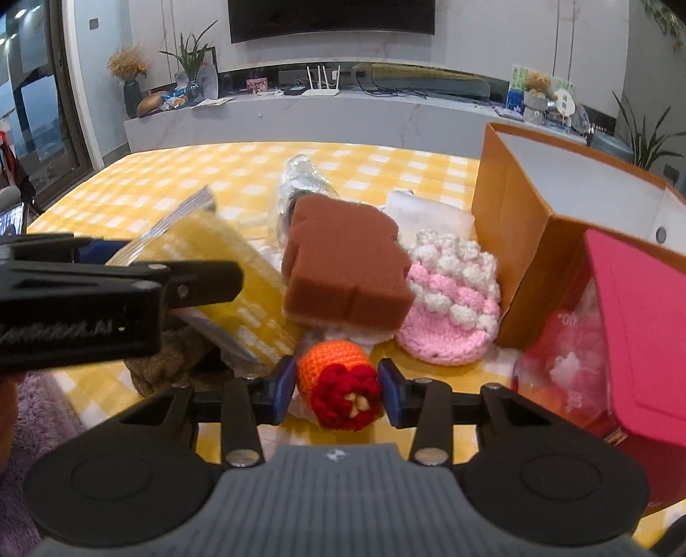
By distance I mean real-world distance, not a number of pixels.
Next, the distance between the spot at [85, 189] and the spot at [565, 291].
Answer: about 82.4cm
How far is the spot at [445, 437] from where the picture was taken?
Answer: about 6.3cm
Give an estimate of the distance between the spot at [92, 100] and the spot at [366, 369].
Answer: about 296.0cm
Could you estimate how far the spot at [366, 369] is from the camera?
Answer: about 11.8cm
